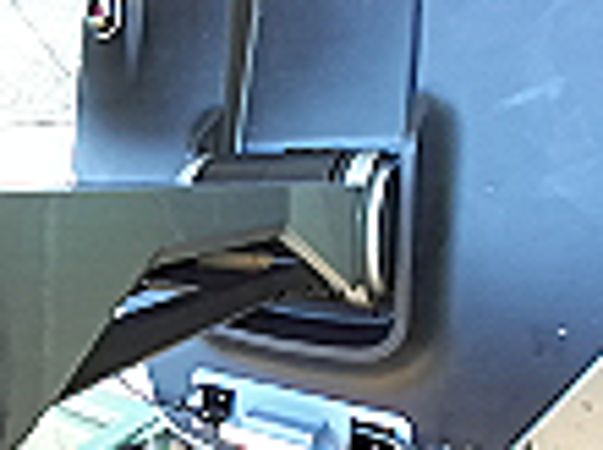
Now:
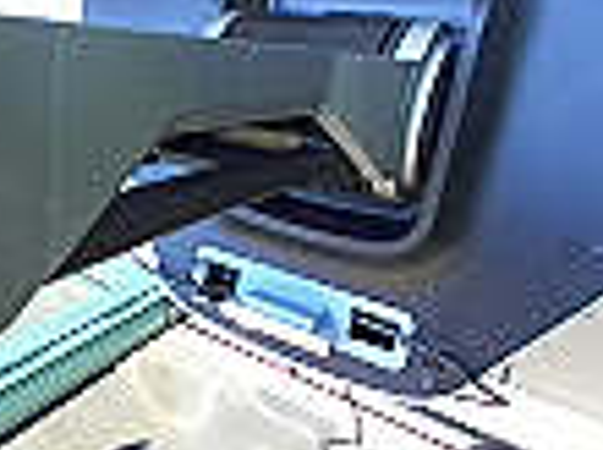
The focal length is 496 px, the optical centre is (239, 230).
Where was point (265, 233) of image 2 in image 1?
[250, 348]
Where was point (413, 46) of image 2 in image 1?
[360, 173]
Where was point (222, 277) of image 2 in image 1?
[216, 398]
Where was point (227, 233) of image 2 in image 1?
[219, 354]
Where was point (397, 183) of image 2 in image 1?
[368, 291]
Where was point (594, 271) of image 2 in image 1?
[566, 354]
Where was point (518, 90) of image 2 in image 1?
[458, 200]
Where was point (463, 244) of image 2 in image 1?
[439, 342]
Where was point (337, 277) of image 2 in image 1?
[326, 387]
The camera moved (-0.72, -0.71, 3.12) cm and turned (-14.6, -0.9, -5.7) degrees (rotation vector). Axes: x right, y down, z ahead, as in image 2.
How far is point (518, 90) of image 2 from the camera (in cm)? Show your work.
In image 1: (458, 200)
Lens distortion: small
Corrected for the turn = (458, 200) rotated by (14.6, 0.9, 5.7) degrees = (486, 92)
Disparity in x = 486 - 518 = -32 px
Pixels from centre = 486 - 239 = 247 px
Depth = (focal length · move right - pixels from centre · move ahead) / disparity = (496 · (-0.72) - 247 · 3.12) / (-32) = (-357.12 - 770.64) / (-32) = -1127.76 / (-32) = 35.2 cm
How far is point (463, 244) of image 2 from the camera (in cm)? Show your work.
In image 1: (439, 342)
Lens distortion: small
Corrected for the turn = (439, 342) rotated by (14.6, 0.9, 5.7) degrees = (437, 233)
Disparity in x = 437 - 463 = -26 px
Pixels from centre = 437 - 239 = 198 px
Depth = (focal length · move right - pixels from centre · move ahead) / disparity = (496 · (-0.72) - 198 · 3.12) / (-26) = (-357.12 - 617.76) / (-26) = -974.88 / (-26) = 37.5 cm
